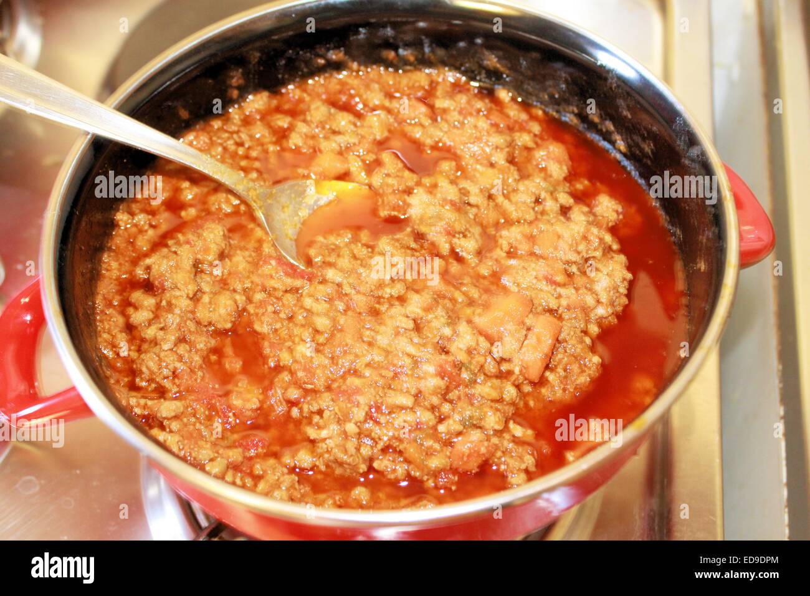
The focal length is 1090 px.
### Estimate depth: the red pot handle at column 751, row 223. (in millimeters) Answer in a sentence.
Seen from the camera, the red pot handle at column 751, row 223 lies at a depth of 396 mm.

### What's the distance from my viewpoint to point column 502, row 363? (in millimeters) Answer in a sentence.
Along the camera's viewing axis, point column 502, row 363 is 407 mm out.

### In this picture, how far from the camera is point column 744, row 433? (in millimeters) Answer in a sentence.
As far as I can tell, point column 744, row 433 is 478 mm from the camera.

### In this picture, how far from the camera is point column 114, row 54? (in millimeters) Answer in a sentence.
Seen from the camera, point column 114, row 54 lies at a depth of 517 mm.

